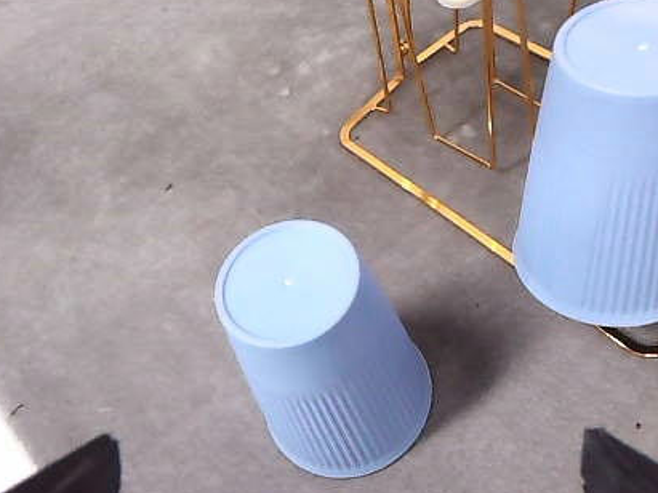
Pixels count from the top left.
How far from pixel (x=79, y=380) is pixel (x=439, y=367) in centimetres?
19.3cm
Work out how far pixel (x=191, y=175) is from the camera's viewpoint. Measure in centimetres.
45.8cm
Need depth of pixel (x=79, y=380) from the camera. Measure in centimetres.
39.0cm
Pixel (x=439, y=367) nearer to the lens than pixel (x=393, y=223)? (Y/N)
Y
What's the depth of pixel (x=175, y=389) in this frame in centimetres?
37.3cm
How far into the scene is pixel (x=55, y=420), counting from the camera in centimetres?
38.0cm
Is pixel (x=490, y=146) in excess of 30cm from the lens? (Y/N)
Y
